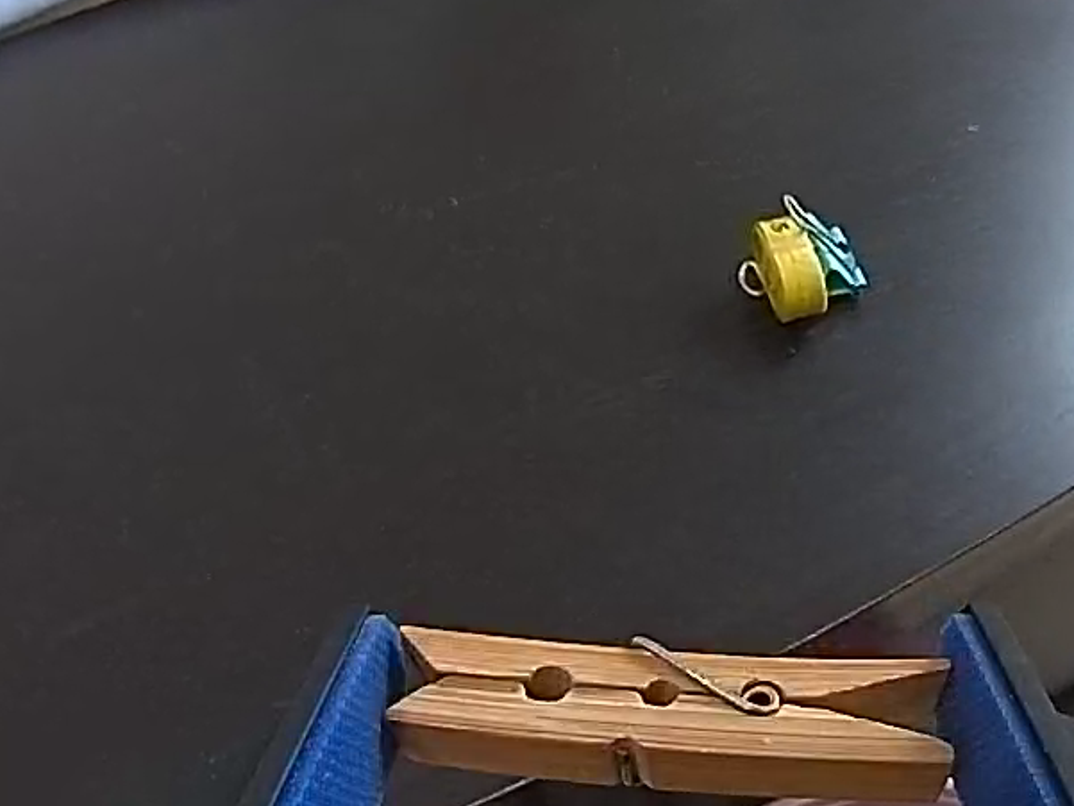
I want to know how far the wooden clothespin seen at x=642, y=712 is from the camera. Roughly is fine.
11 centimeters.
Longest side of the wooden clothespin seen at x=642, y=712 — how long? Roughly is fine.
About 6 centimeters.
